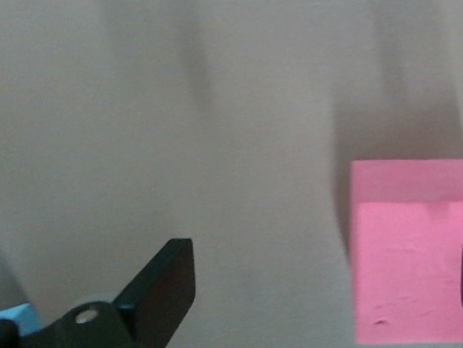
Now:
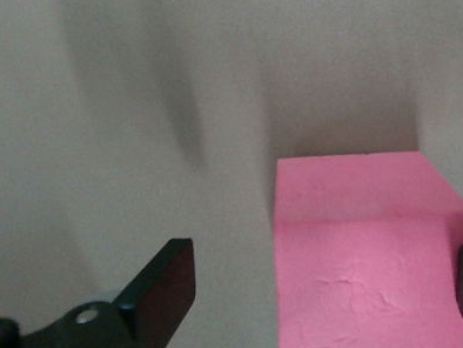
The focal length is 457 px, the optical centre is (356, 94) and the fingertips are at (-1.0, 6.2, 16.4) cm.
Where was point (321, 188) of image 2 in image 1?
[391, 180]
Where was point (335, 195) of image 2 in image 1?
[403, 185]
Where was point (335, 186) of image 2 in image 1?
[402, 179]
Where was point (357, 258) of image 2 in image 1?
[419, 233]
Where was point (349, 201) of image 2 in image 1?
[414, 189]
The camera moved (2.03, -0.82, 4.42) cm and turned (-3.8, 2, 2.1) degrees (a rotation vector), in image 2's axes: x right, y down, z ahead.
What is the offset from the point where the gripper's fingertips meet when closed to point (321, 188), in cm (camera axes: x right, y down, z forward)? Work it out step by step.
Same point in image 1: (391, 180)
Lens distortion: small
With the camera's turn undone = (391, 180) rotated by (3.8, -2, -2.1) degrees = (377, 148)
Shift in x = 377 - 321 = 56 px
Pixels from centre = 377 - 356 = 21 px
Depth = (focal length * move right - pixels from centre * move ahead) / shift = (457 * 2.03 - 21 * 4.42) / 56 = (927.71 - 92.82) / 56 = 834.89 / 56 = 14.9 cm
Right of the camera = (x - centre x) * depth / focal length = (321 - 356) * 14.9 / 457 = -1.1 cm
Down from the camera = (y - centre y) * depth / focal length = (188 - 94) * 14.9 / 457 = 3.1 cm
Offset = (right, down, depth) - fingertips = (-1.1, 3.1, 14.9) - (-1.0, 6.2, 16.4) = (-0.1, -3.1, -1.5) cm
Is that point where the fingertips would close? no
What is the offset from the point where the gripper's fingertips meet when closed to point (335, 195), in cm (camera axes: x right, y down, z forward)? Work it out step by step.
Same point in image 1: (403, 185)
Lens distortion: small
With the camera's turn undone = (403, 185) rotated by (3.8, -2, -2.1) degrees = (389, 152)
Shift in x = 389 - 335 = 54 px
Pixels from centre = 389 - 356 = 33 px
Depth = (focal length * move right - pixels from centre * move ahead) / shift = (457 * 2.03 - 33 * 4.42) / 54 = (927.71 - 145.86) / 54 = 781.85 / 54 = 14.5 cm
Right of the camera = (x - centre x) * depth / focal length = (335 - 356) * 14.5 / 457 = -0.7 cm
Down from the camera = (y - centre y) * depth / focal length = (195 - 94) * 14.5 / 457 = 3.2 cm
Offset = (right, down, depth) - fingertips = (-0.7, 3.2, 14.5) - (-1.0, 6.2, 16.4) = (0.3, -3.0, -1.9) cm
Is that point where the fingertips would close? no
